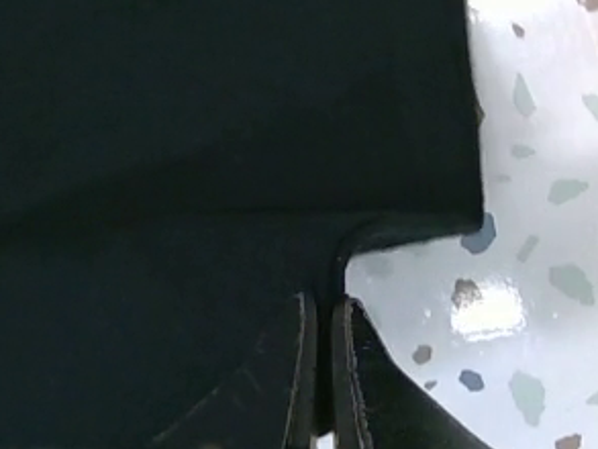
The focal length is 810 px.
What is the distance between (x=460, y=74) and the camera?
0.280m

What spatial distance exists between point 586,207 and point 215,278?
0.141 metres

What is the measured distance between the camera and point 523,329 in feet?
0.959

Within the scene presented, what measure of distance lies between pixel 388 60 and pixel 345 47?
0.016 metres

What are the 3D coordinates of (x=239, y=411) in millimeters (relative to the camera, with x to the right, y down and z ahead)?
(-7, 21, 90)

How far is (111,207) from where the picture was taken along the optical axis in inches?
12.71

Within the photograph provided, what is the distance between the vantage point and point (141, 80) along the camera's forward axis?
1.026 ft

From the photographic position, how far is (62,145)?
12.76 inches

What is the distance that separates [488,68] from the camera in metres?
0.279

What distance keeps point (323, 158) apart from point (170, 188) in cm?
6.3

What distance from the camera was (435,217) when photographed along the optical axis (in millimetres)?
289

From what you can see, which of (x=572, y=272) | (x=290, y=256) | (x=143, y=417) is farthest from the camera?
(x=143, y=417)

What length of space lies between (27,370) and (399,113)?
0.185 m

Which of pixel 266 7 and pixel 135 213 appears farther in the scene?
pixel 135 213

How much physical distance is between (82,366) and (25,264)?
4.8 centimetres

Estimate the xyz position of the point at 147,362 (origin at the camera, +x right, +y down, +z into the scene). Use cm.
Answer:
(-6.1, 5.5, 32.7)

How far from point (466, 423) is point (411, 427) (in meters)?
0.233

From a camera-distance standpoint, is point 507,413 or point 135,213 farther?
point 135,213

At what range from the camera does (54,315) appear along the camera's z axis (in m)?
0.332

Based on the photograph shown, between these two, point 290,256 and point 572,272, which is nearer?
point 572,272

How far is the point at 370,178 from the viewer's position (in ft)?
0.961

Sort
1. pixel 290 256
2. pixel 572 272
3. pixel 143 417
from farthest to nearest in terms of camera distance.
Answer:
pixel 143 417, pixel 290 256, pixel 572 272

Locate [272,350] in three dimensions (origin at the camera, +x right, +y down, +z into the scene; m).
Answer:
(-0.004, 0.018, 0.113)
